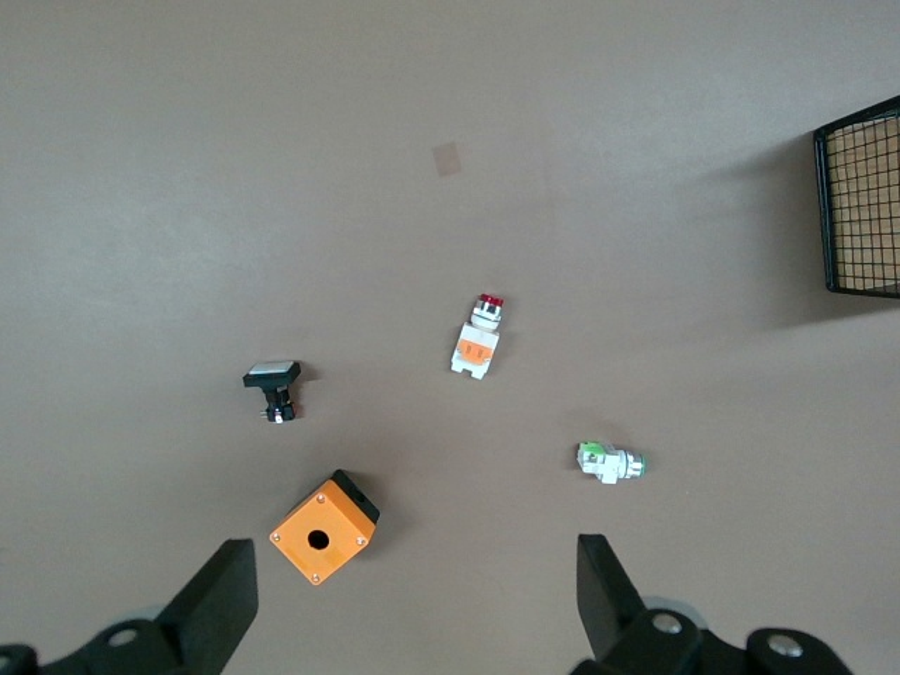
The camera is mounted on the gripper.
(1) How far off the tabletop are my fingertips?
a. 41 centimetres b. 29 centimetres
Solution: a.
